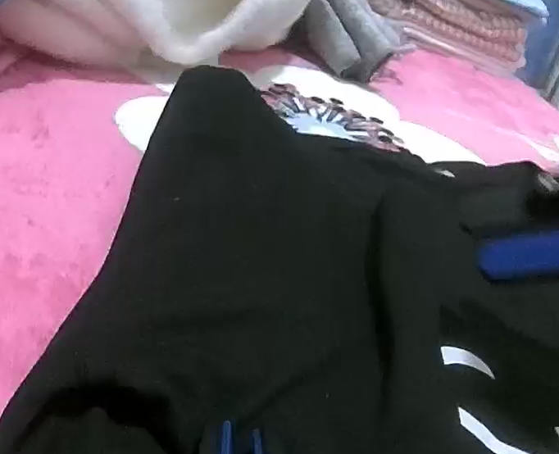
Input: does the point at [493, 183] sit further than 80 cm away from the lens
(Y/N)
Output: N
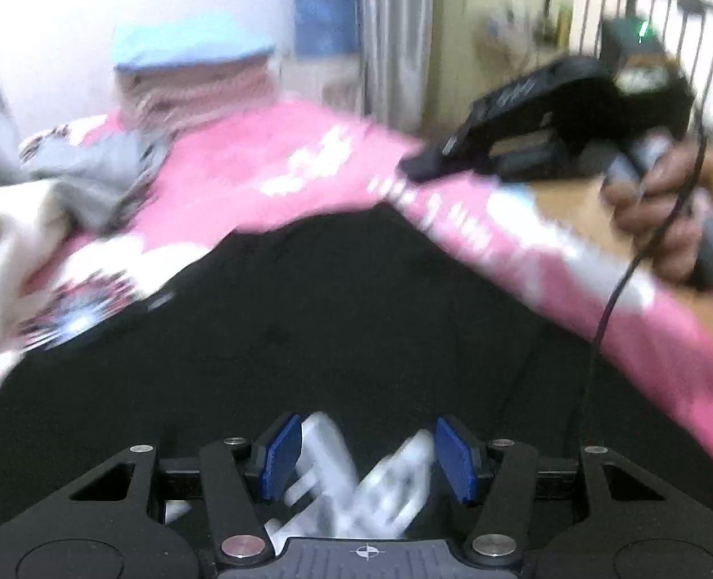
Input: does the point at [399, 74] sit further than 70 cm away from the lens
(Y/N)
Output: Y
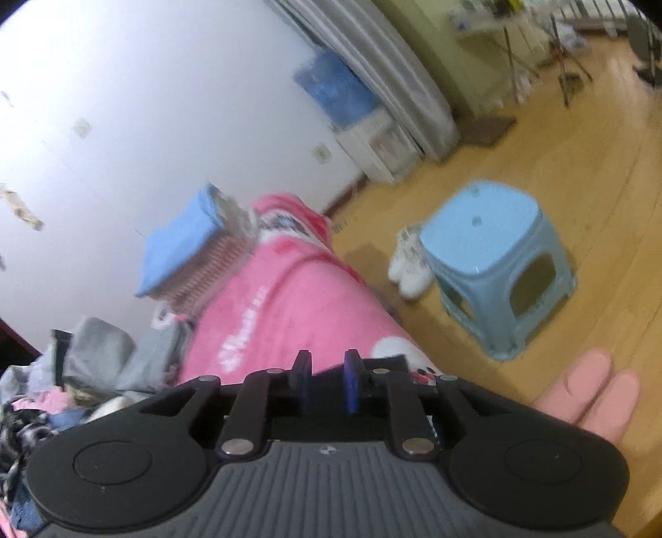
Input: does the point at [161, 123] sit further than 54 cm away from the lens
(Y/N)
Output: Y
